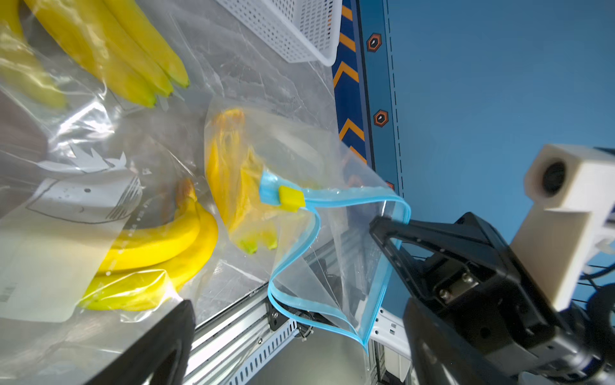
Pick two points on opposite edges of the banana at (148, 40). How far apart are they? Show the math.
Real size ≈ 3.0 cm
Edge pixels: (140, 47), (159, 32)
Size in pixels = √((159 - 140)² + (47 - 32)²) = 24 px
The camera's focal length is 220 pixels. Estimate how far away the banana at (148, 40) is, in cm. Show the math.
Depth = focal length × real size / size in pixels = 220 × 3.0 / 24 = 27.5 cm
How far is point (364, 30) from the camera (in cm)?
62.6
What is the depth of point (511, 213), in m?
0.479
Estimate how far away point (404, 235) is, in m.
0.163
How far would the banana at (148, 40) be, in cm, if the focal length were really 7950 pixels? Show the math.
Depth = focal length × real size / size in pixels = 7950 × 3.0 / 24 = 993.8 cm
